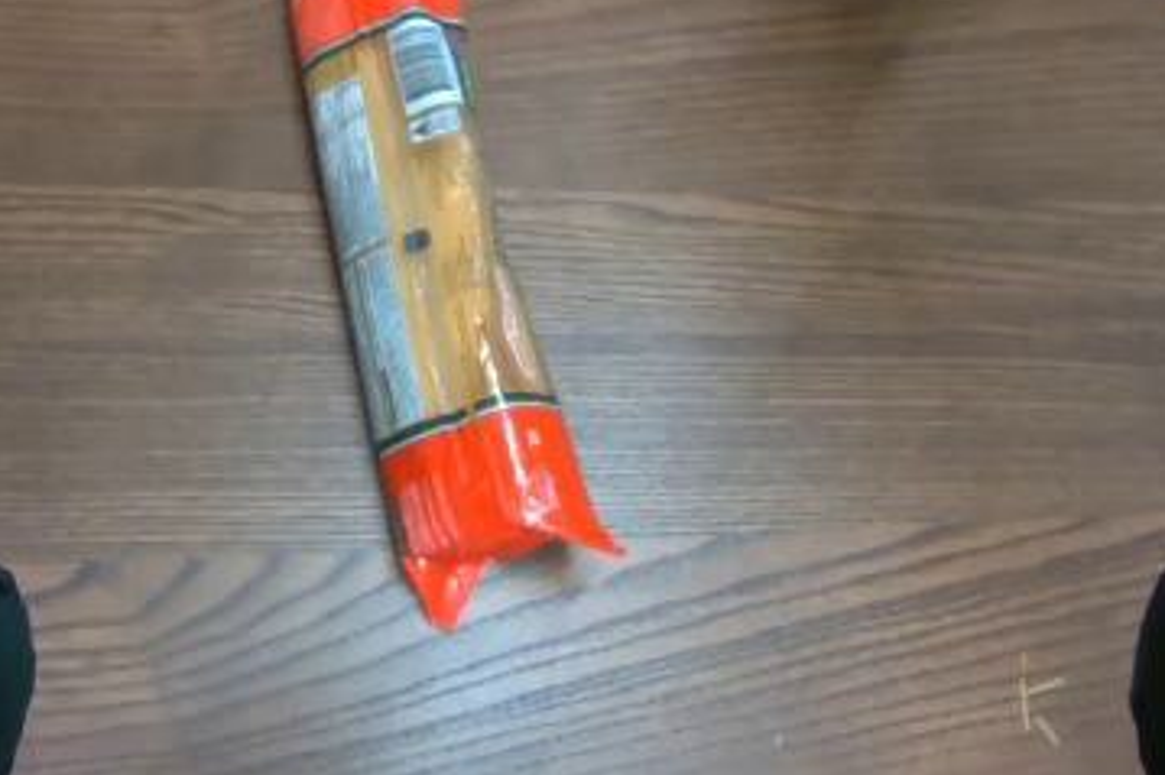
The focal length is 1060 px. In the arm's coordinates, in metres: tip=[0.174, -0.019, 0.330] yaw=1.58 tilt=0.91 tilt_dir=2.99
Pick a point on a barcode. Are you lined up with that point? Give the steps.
Barcode: at (426, 76)
Where the gripper would land, going straight down: (382, 712)
Gap right in the picture ≈ -0.003 m
Gap up in the picture ≈ 0.248 m
Picture right, in the arm's axes = (cos(yaw), sin(yaw)) = (cos(1.58), sin(1.58)) = (-0.009, 1.000)
Picture up, in the arm's axes = (-sin(yaw), cos(yaw)) = (-1.000, -0.009)
Move = gap right · picture right + gap up · picture up = -0.003 · (-0.009, 1.000) + 0.248 · (-1.000, -0.009) = (-0.248, -0.005) m
Goal = tip + move = (0.174, -0.019) + (-0.248, -0.005) = (-0.074, -0.024) m
Distance to move = √((-0.248)² + (-0.005)²) = 0.248 m
Lined up (within 0.02 m)? 0.248 ≥ 0.02, so no
